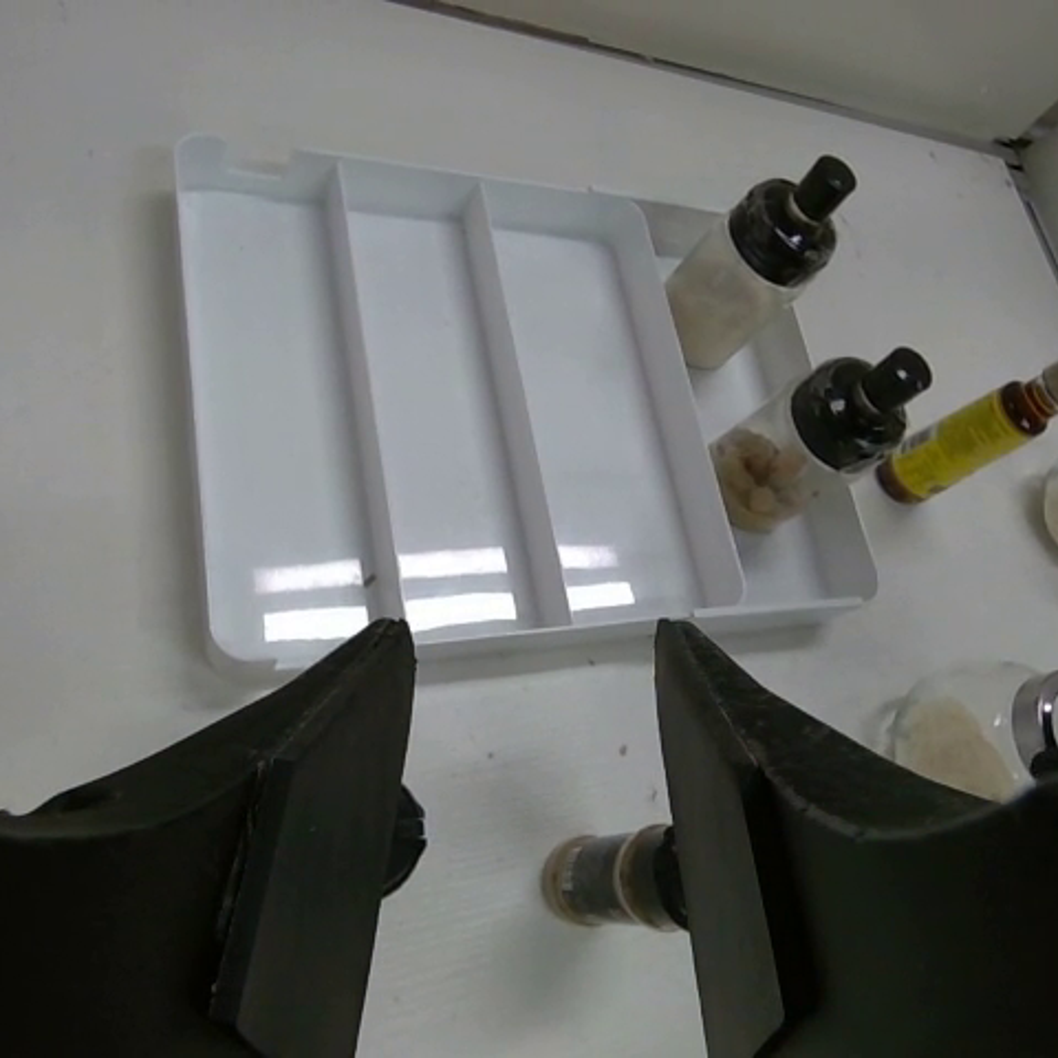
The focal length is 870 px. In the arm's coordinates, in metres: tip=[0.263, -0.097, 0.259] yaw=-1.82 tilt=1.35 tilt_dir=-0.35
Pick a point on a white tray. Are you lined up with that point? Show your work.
White tray: at (450, 428)
Going straight down, the gripper lands at: (302, 816)
Error right in the picture ~ 0.051 m
Error up in the picture ~ 0.198 m
Picture right, in the arm's axes = (cos(yaw), sin(yaw)) = (cos(-1.82), sin(-1.82)) = (-0.247, -0.969)
Picture up, in the arm's axes = (-sin(yaw), cos(yaw)) = (0.969, -0.247)
Move = error right * picture right + error up * picture up = 0.051 * (-0.247, -0.969) + 0.198 * (0.969, -0.247) = (0.179, -0.098) m
Target = tip + move = (0.263, -0.097) + (0.179, -0.098) = (0.442, -0.195) m
Distance to move = sqrt(0.179**2 + (-0.098)**2) = 0.204 m
Lined up (within 0.02 m)? 0.204 >= 0.02, so no
